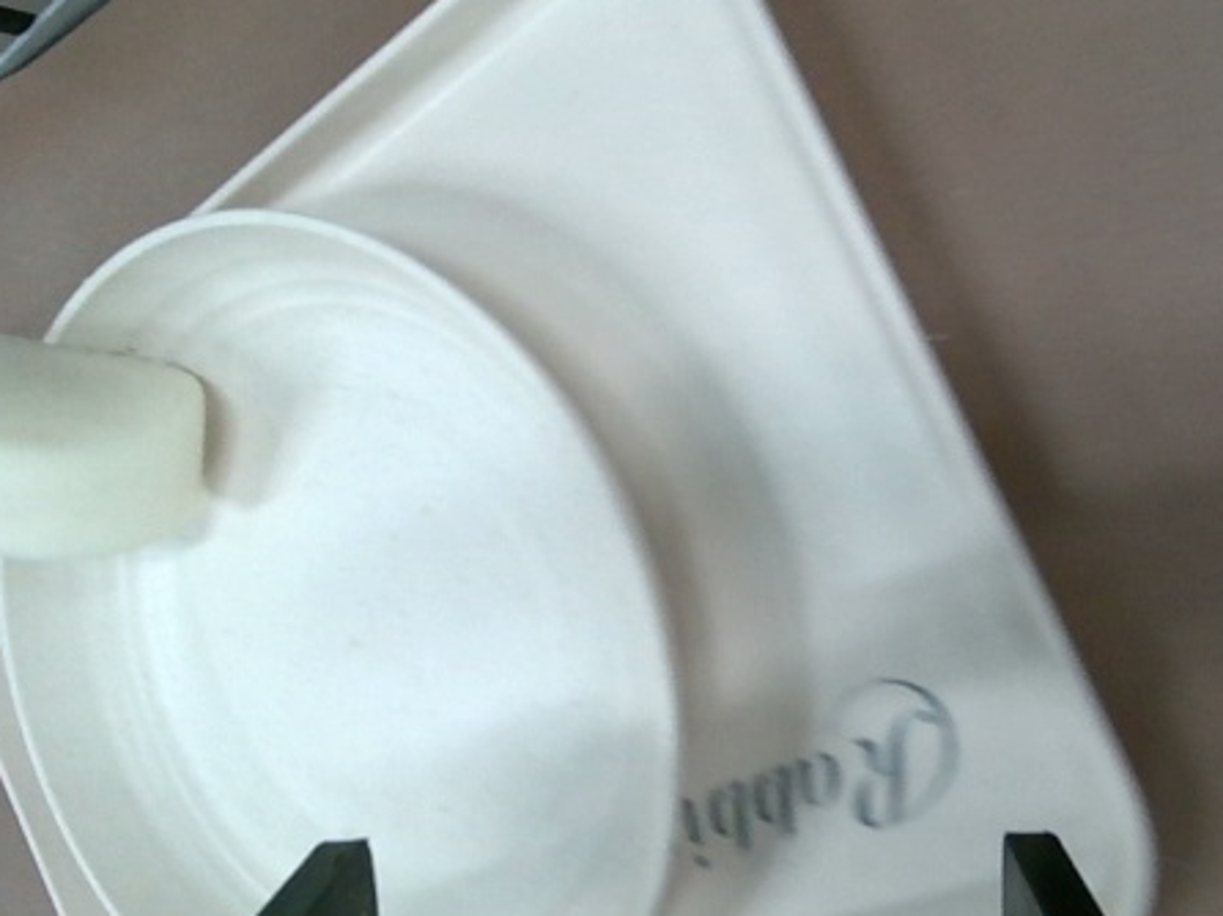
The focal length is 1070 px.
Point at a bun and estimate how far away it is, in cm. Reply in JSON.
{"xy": [42, 451], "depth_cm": 23.0}
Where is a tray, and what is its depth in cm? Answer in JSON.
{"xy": [782, 437], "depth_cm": 20.6}
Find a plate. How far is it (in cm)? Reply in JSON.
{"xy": [374, 684], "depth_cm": 26.1}
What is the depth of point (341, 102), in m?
0.227
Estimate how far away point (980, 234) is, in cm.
18.8
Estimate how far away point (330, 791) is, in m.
0.273
